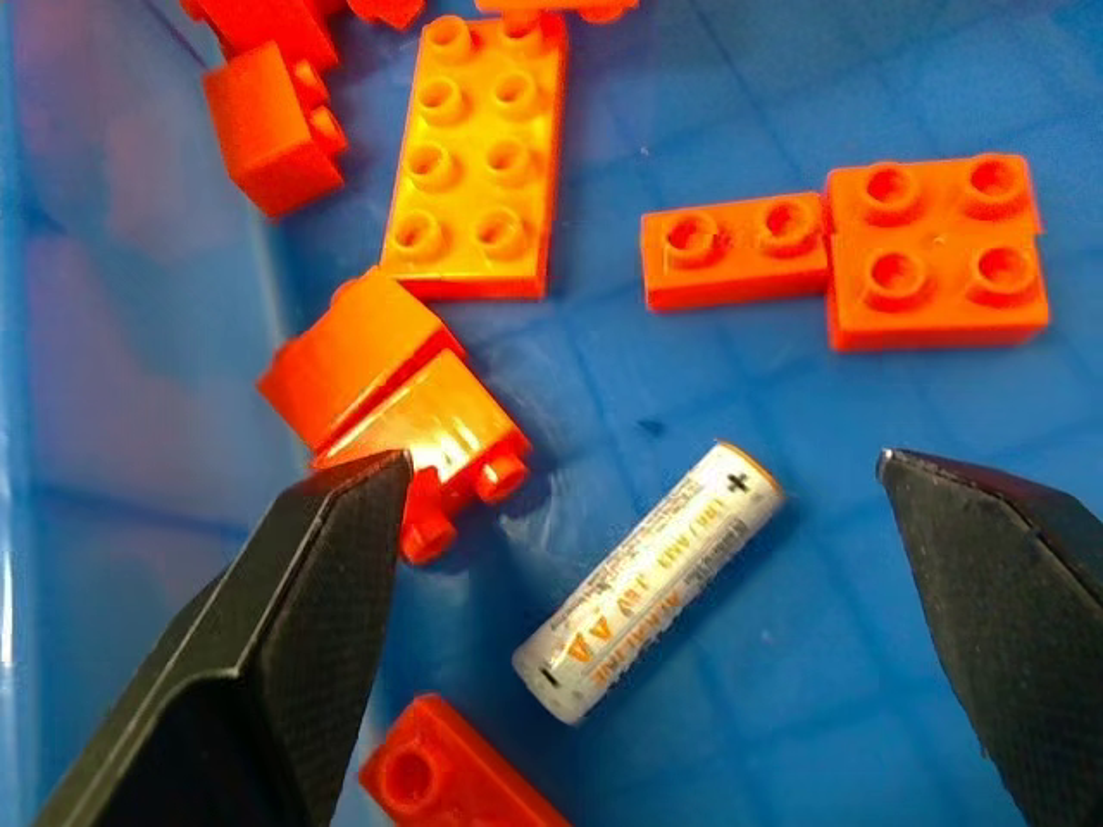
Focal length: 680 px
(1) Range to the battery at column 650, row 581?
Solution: It's roughly 4.2 in from the lens.
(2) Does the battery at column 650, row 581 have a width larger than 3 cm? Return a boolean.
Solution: false
